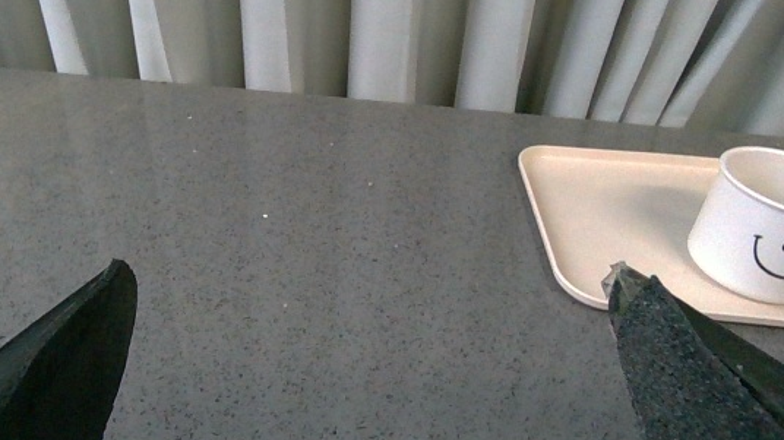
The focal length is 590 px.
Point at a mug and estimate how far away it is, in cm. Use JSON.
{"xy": [743, 220], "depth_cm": 39.7}
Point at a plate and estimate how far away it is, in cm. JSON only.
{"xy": [601, 212], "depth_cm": 51.8}
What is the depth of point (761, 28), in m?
0.604
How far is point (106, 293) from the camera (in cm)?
8.8
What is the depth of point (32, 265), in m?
0.443
